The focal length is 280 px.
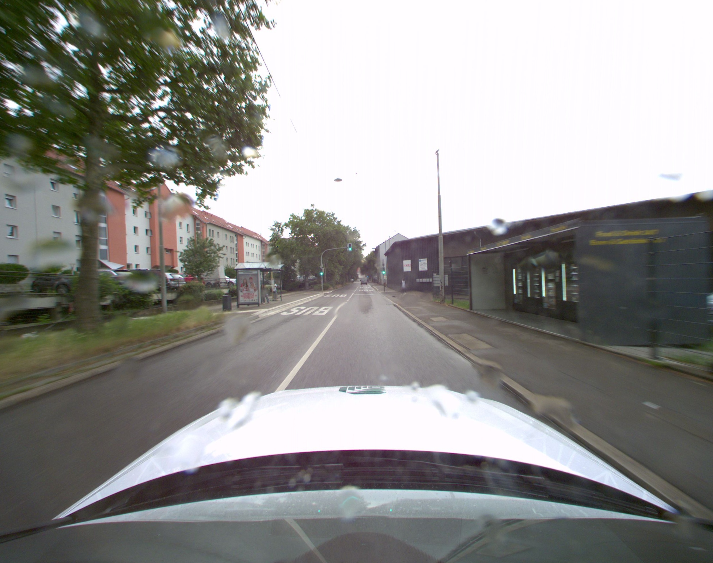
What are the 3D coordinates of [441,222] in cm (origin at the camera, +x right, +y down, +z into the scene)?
(478, -327, 1563)

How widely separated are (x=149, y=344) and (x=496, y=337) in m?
8.14

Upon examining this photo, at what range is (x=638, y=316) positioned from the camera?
5.63m

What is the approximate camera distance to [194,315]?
10444 mm

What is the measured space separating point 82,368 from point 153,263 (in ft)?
151

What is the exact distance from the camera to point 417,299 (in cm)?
2161

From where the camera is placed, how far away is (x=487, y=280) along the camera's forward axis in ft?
38.6

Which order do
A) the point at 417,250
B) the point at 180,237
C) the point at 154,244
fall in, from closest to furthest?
the point at 417,250 < the point at 154,244 < the point at 180,237

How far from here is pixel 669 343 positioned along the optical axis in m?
5.99

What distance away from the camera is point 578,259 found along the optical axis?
5.74 m

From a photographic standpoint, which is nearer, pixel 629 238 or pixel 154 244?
pixel 629 238

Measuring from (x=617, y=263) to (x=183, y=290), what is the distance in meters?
22.1

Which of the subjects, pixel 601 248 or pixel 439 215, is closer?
pixel 601 248

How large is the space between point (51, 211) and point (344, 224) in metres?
37.0

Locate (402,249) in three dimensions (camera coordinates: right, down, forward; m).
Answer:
(5.08, -3.52, 31.09)

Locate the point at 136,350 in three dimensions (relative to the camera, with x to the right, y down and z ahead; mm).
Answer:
(-4735, 1456, 6045)

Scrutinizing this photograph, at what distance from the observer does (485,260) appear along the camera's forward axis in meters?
11.7

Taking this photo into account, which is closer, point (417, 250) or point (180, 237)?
point (417, 250)

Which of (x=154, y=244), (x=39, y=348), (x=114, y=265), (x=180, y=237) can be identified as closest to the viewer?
(x=39, y=348)

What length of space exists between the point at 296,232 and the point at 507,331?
40.5m

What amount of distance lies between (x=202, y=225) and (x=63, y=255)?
25.8 metres

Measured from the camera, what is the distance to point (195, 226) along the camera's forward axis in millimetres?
54128

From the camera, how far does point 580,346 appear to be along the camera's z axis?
5.47m
